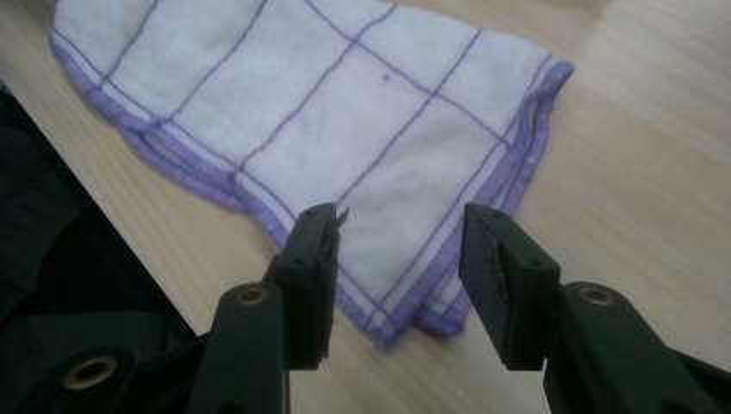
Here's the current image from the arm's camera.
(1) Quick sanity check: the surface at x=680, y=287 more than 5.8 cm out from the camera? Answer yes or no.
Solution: yes
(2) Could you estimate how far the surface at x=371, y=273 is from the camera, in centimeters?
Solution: 13.8 cm
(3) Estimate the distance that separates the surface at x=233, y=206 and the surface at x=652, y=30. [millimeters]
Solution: 214 mm
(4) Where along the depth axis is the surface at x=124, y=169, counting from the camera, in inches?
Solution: 6.5 in
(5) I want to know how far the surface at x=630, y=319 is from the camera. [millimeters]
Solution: 61 mm
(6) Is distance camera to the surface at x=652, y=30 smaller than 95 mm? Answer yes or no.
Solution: no
